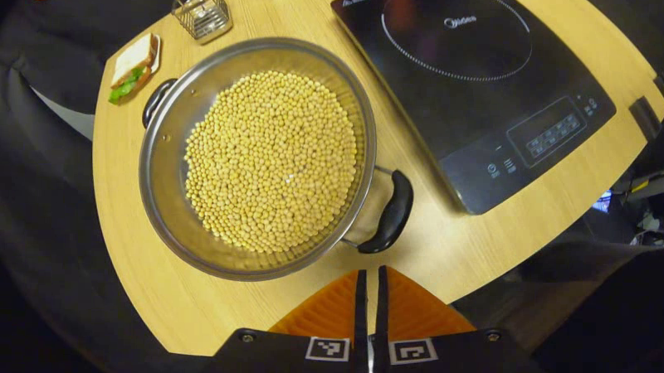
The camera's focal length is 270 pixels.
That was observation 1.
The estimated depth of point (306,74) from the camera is 26 cm.
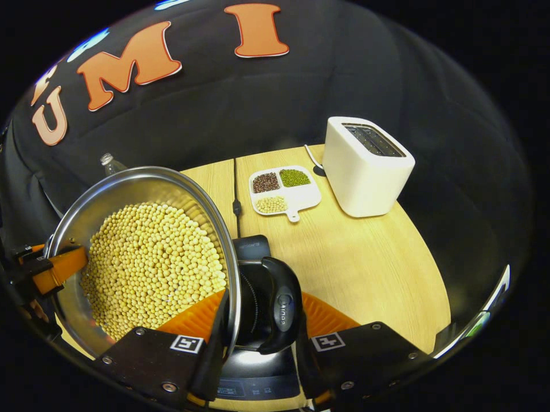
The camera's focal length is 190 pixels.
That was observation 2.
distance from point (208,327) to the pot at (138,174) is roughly 19 cm
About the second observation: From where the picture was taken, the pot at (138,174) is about 16 cm away.
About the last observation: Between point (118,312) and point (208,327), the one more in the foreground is point (208,327).
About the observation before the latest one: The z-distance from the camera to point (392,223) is 20 cm.
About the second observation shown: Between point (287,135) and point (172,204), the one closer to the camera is point (172,204).
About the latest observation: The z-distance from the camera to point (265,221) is 40 cm.
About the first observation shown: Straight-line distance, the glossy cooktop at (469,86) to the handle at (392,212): 15 cm.
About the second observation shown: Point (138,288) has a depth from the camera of 13 cm.
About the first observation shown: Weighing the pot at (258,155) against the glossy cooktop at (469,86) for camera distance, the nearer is the glossy cooktop.
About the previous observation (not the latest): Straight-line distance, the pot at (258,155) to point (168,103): 13 cm.
